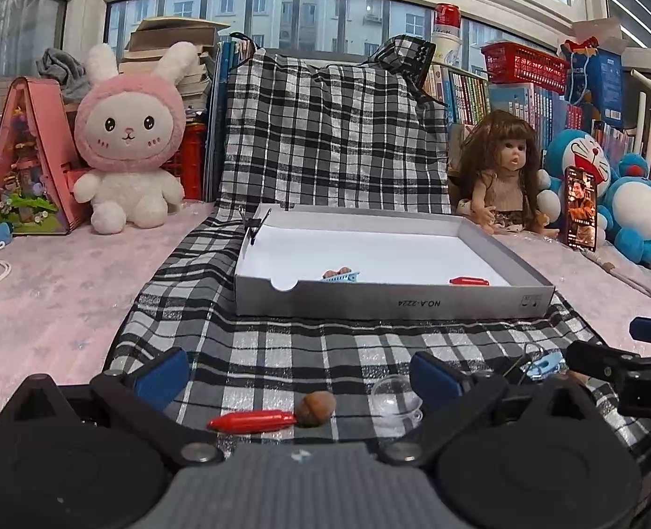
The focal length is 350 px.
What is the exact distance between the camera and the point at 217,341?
0.755 feet

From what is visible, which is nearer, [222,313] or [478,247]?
[222,313]

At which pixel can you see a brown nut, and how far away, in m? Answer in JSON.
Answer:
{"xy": [316, 407], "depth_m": 0.173}

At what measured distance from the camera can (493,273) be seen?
0.39 metres

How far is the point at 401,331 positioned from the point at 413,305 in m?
0.02

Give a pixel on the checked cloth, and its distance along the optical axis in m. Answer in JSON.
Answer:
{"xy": [288, 349], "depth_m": 0.233}

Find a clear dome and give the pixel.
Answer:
(397, 398)

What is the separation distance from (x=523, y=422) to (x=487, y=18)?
3.256ft

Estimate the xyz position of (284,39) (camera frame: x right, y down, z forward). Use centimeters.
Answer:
(-9.5, -57.0, 75.0)

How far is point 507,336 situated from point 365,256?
18.2cm

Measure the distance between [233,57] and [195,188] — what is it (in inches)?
9.20

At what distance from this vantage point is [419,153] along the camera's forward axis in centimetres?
57.3

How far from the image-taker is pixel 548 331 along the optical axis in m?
0.28

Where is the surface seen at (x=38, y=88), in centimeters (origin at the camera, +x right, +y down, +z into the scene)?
(-40.9, -25.9, 32.8)

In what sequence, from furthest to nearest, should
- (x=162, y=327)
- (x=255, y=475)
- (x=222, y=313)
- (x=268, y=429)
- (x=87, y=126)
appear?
(x=87, y=126) → (x=222, y=313) → (x=162, y=327) → (x=268, y=429) → (x=255, y=475)

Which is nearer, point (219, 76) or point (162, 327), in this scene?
point (162, 327)

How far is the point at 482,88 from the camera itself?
2.081 feet

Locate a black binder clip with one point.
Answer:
(253,229)

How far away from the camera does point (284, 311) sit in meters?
0.27

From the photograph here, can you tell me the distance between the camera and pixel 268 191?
1.709 feet

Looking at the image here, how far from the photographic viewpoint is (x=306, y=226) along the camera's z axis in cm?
46.4
